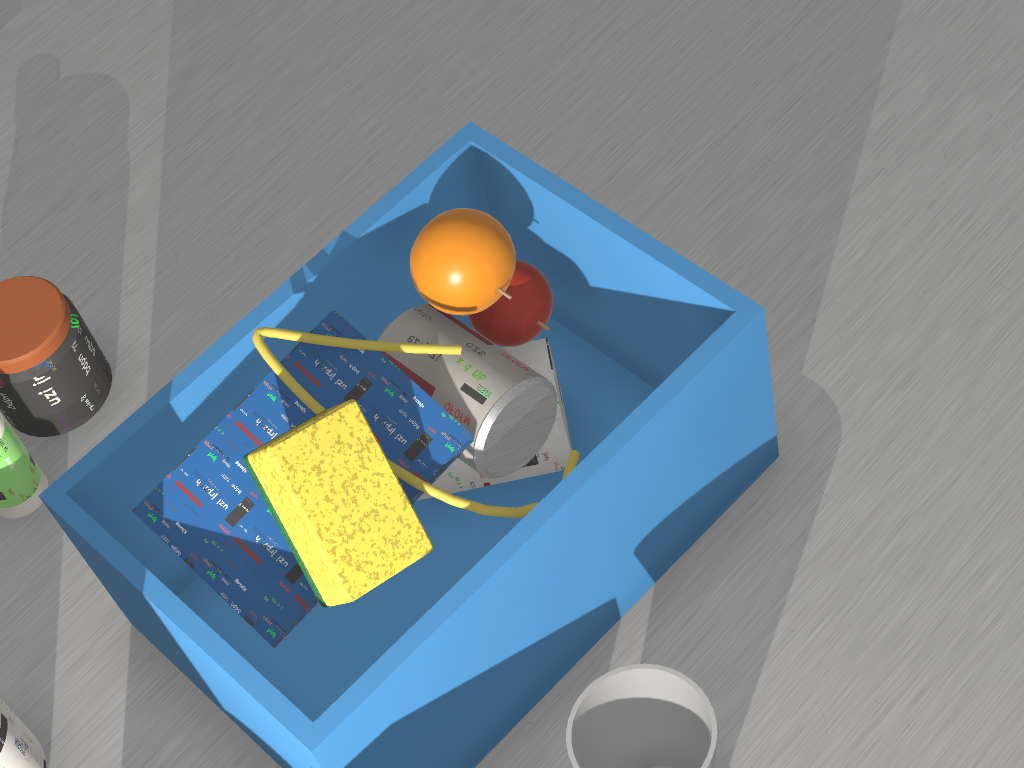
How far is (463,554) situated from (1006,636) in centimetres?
36.0

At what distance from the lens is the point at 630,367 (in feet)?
4.350

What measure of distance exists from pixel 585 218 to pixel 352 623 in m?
0.313

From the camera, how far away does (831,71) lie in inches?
57.72

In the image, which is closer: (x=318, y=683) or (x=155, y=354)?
(x=318, y=683)

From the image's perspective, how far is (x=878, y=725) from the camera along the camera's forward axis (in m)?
1.153

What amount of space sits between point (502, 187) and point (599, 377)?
0.159m

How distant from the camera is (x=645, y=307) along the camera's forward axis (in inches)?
48.62

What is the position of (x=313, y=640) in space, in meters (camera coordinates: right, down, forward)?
(-0.133, 0.172, 1.251)

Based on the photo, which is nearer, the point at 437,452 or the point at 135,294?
the point at 437,452

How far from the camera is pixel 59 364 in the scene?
52.45 inches

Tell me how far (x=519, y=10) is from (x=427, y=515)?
491 mm

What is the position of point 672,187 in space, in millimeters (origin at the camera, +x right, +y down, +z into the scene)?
(123, -150, 1426)

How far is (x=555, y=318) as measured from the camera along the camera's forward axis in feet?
4.485

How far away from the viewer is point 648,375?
1312mm

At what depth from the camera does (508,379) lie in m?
1.168

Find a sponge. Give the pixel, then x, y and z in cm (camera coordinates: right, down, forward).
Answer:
[338,504], at (-10.1, 7.0, 108.5)

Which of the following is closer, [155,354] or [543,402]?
[543,402]
